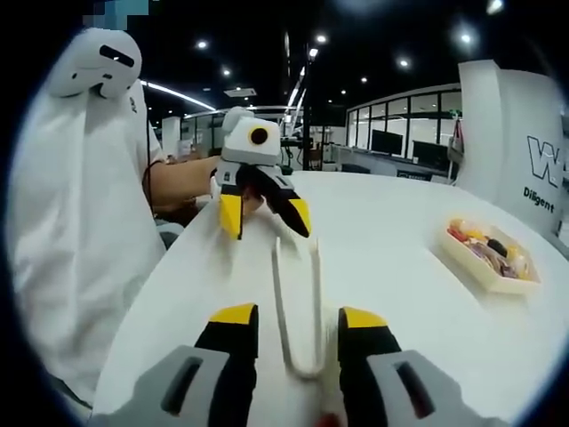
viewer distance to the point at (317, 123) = 236.7 centimeters
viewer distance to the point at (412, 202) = 40.4 centimeters
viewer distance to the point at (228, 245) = 21.4 centimeters
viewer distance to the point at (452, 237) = 17.4 centimeters
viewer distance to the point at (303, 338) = 11.0 centimeters
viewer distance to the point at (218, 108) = 455.2 centimeters
